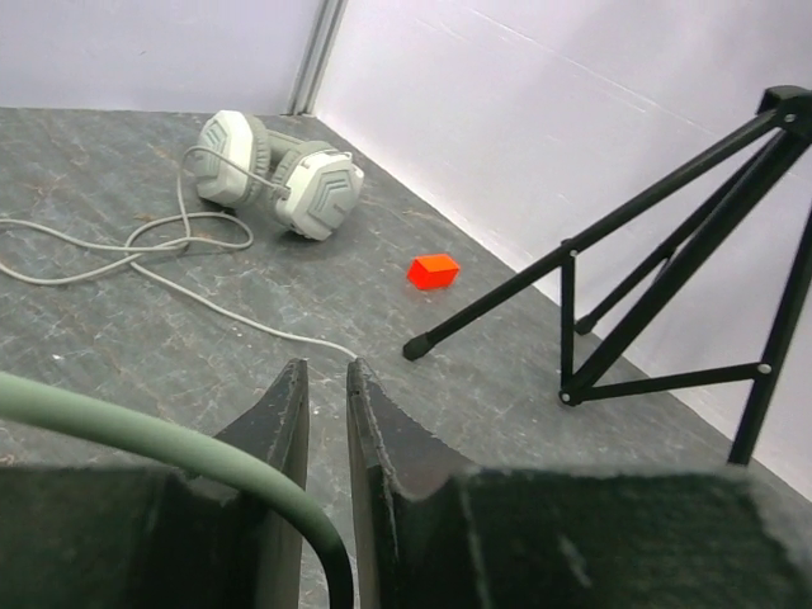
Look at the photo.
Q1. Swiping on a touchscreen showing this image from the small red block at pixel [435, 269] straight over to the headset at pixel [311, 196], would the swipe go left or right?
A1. left

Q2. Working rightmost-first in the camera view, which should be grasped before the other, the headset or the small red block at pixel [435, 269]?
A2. the small red block

